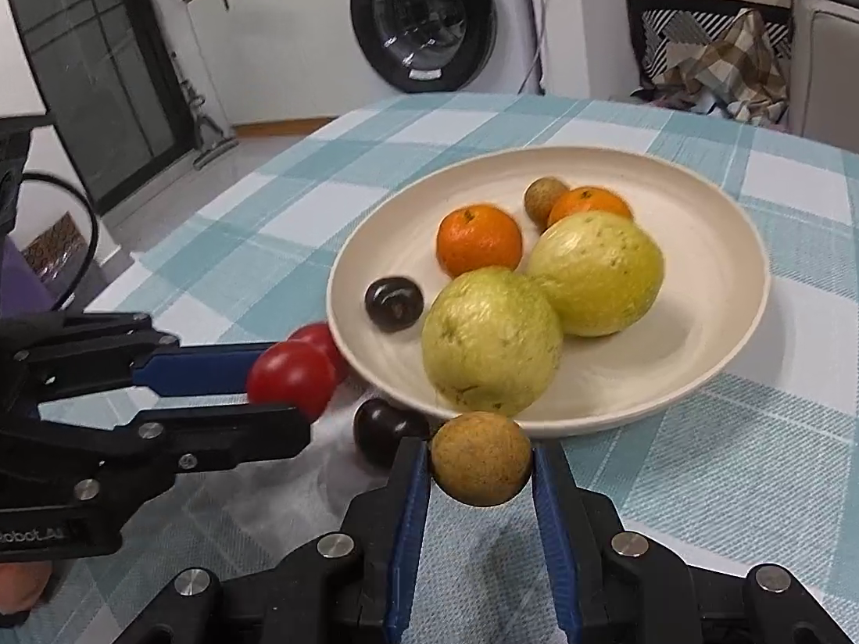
<question>Which one is farther, camera-wise: the cream plate @ 714,234 or the washing machine @ 440,1?
(A) the cream plate
(B) the washing machine</question>
<answer>(B)</answer>
<question>how wide would u say the dark plum @ 392,303 is</question>
<answer>25 mm.</answer>
<question>What distance separates the red tomato @ 291,379 from the camera?
(A) 94 mm
(B) 142 mm</question>
<answer>(B)</answer>
<question>Which of these two is further from the camera: the brown longan @ 481,459, the blue-checked cloth @ 847,439?
(A) the blue-checked cloth
(B) the brown longan</question>
<answer>(A)</answer>
<question>From where this photo was taken, how far away is the dark plum @ 392,303?
(A) 202 mm
(B) 128 mm</question>
<answer>(A)</answer>
